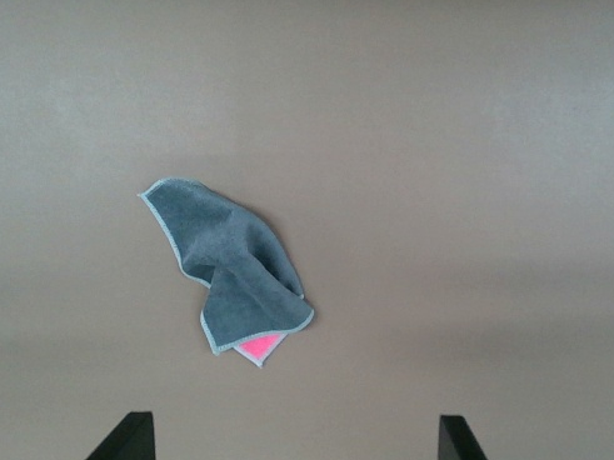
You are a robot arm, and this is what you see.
- Where along the depth axis is the spot at pixel 470,91, counting from the camera?
- 54.0 cm
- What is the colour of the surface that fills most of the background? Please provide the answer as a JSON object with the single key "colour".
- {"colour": "greyish-brown"}
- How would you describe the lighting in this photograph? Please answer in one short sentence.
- The lighting is soft and somewhat dim, with only faint shadows.
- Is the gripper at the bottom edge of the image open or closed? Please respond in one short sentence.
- The gripper is open.
